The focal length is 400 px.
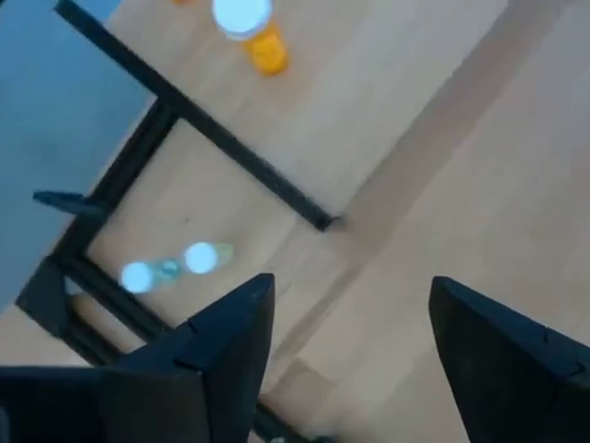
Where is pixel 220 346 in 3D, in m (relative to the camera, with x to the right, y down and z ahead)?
(-0.012, 0.021, 0.067)

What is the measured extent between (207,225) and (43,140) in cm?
120.4

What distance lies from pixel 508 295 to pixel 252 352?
13.64 inches

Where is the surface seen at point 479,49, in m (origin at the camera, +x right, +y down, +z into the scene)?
(0.171, -0.158, 0.358)

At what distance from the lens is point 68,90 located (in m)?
1.311

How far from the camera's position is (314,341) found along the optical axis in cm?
38.9

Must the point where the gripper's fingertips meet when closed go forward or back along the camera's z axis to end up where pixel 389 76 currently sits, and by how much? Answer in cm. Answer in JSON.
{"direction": "forward", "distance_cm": 12.0}

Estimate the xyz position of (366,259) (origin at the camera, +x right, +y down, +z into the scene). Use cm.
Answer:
(6.9, 3.6, 37.9)

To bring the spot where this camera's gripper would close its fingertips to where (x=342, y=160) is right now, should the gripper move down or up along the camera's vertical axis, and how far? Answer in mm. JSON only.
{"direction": "up", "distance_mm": 56}

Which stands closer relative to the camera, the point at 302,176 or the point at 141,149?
the point at 302,176

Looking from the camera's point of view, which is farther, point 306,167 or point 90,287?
point 90,287

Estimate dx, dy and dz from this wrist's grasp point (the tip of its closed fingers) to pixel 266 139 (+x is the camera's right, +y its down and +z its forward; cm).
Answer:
(-3.3, -6.9, 13.3)

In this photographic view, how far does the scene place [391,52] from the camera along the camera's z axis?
0.228 meters

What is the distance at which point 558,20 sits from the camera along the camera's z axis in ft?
1.131

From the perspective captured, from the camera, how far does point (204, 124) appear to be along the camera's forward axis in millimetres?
215

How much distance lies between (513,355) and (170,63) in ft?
0.813

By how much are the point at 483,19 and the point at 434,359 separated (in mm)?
290

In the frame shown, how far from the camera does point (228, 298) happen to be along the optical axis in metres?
0.089

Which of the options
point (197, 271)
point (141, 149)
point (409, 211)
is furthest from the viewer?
point (141, 149)

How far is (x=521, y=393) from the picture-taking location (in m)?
0.063

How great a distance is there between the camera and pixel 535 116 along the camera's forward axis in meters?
0.350

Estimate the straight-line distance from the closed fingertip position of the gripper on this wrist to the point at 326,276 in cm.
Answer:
28.0

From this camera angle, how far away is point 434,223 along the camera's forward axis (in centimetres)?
36.8

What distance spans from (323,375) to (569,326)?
0.768ft

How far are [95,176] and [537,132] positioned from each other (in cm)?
43.0

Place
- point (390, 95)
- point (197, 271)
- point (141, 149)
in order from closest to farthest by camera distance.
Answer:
point (390, 95) < point (197, 271) < point (141, 149)
